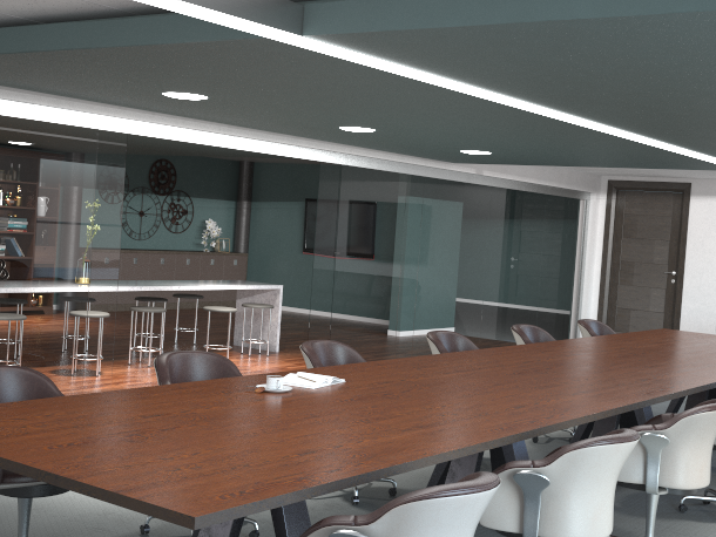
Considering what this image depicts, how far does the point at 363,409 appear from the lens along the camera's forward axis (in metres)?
3.88

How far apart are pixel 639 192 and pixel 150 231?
6.76 m

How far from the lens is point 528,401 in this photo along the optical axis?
170 inches

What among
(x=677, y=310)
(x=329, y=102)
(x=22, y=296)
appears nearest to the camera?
(x=329, y=102)

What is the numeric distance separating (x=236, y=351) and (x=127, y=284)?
1670 mm

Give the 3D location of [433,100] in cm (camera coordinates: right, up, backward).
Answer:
(38, 83, -514)

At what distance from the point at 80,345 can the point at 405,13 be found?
13.4 feet

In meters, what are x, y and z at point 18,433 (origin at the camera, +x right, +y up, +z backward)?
(-1.00, -0.49, -3.11)

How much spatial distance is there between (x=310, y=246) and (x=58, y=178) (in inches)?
354

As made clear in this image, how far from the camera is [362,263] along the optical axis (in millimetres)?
9055

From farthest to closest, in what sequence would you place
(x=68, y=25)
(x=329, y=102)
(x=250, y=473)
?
(x=329, y=102)
(x=68, y=25)
(x=250, y=473)

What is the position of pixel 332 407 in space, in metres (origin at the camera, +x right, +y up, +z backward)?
(-0.09, -0.52, -3.88)

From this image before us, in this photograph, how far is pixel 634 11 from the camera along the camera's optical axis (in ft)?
9.47

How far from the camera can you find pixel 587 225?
41.6 ft

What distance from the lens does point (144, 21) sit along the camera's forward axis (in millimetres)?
4086

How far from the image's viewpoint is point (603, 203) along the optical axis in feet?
41.7

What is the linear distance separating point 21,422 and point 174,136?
163 inches

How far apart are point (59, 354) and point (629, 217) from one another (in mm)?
7992

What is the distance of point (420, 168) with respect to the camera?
963 cm

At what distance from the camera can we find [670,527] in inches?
203

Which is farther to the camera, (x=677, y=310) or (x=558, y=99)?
(x=677, y=310)

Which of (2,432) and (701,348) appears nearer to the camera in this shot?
(2,432)

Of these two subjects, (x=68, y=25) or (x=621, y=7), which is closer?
(x=621, y=7)
